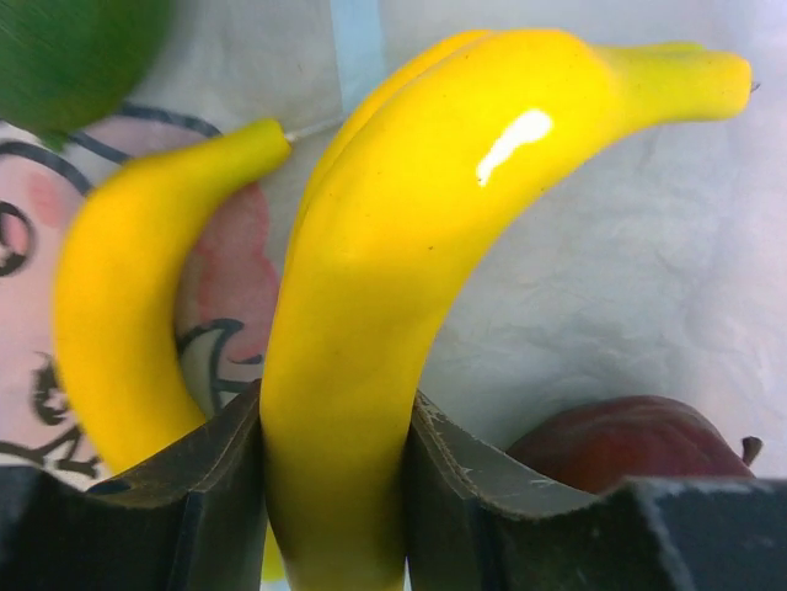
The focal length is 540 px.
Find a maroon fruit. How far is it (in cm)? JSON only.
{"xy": [638, 436], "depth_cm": 15.9}
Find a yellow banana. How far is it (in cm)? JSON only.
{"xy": [508, 104], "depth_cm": 8.1}
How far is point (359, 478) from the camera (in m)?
0.103
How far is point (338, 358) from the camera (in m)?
0.092
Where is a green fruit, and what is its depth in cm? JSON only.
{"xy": [44, 60], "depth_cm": 12.5}
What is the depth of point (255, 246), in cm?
16.7
